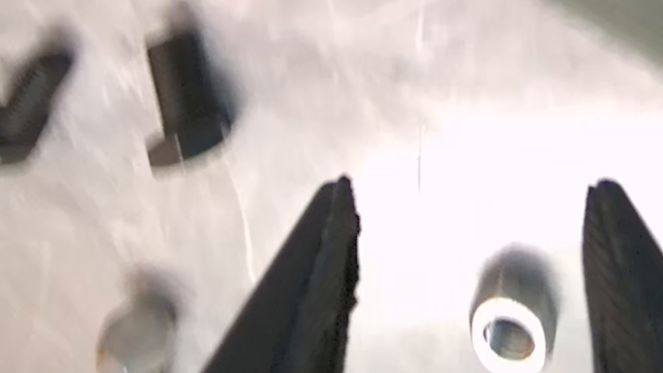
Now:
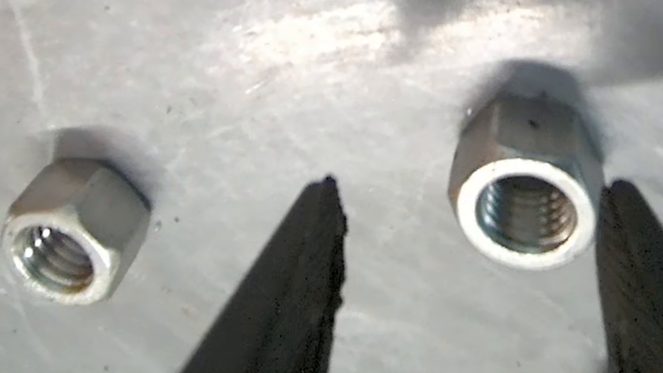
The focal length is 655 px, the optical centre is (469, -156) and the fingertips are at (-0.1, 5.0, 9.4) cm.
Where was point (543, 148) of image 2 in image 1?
[525, 300]
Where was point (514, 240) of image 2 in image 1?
[508, 357]
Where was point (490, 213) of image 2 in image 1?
[493, 341]
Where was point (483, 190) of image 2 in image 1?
[488, 324]
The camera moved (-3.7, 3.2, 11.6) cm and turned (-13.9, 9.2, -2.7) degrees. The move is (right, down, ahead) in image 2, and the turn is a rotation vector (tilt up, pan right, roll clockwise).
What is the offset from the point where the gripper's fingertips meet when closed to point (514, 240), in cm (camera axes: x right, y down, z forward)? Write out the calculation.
Match in image 1: (508, 357)
Lens distortion: small
Corrected for the turn = (508, 357) rotated by (13.9, -9.2, 2.7) degrees = (386, 139)
Parallax in x = 386 − 514 = -128 px
Pixels from centre = 386 − 469 = -83 px
Depth = (focal length × move right − pixels from centre × move ahead) ÷ parallax = (655 × (-3.7) − (-83) × 11.6) ÷ (-128) = (-2423.5 − (-962.8)) ÷ (-128) = -1460.7 ÷ (-128) = 11.4 cm
Right of the camera ≈ 0.8 cm
Down from the camera ≈ 6.5 cm
From the fingertips = (right, down, depth) − fingertips = (0.8, 6.5, 11.4) − (-0.1, 5.0, 9.4) = (0.9, 1.5, 2.0) cm
Is that point where the fingertips would close? no
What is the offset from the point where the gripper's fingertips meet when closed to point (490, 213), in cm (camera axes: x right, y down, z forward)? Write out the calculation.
Match in image 1: (493, 341)
Lens distortion: small
Corrected for the turn = (493, 341) rotated by (13.9, -9.2, 2.7) degrees = (374, 127)
Parallax in x = 374 − 490 = -116 px
Pixels from centre = 374 − 469 = -95 px
Depth = (focal length × move right − pixels from centre × move ahead) ÷ parallax = (655 × (-3.7) − (-95) × 11.6) ÷ (-116) = (-2423.5 − (-1102)) ÷ (-116) = -1321.5 ÷ (-116) = 11.4 cm
Right of the camera ≈ 0.4 cm
Down from the camera ≈ 6.0 cm
From the fingertips = (right, down, depth) − fingertips = (0.4, 6.0, 11.4) − (-0.1, 5.0, 9.4) = (0.5, 1.0, 2.0) cm
Is that point where the fingertips would close? maybe
